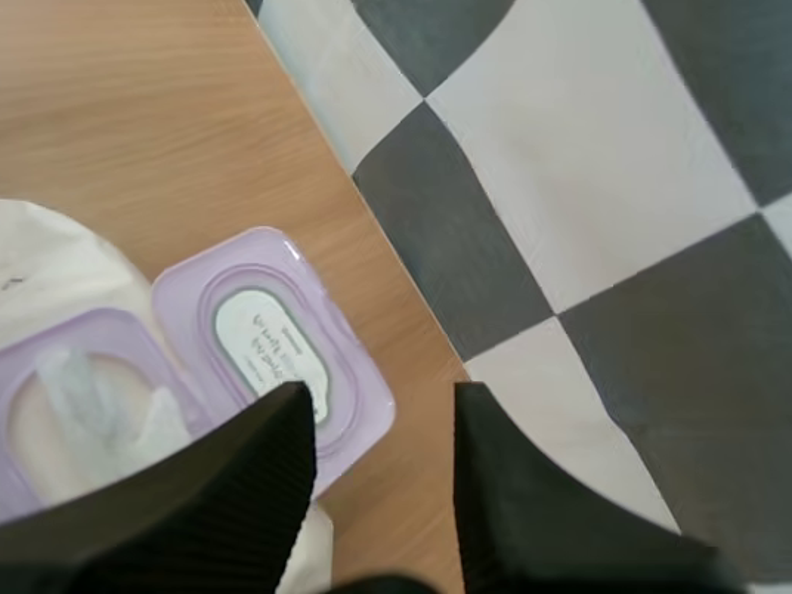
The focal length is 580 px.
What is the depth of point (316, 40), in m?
0.40
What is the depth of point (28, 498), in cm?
18.1
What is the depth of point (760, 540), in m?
0.27
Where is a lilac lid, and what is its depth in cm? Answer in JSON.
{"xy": [246, 312], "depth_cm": 25.2}
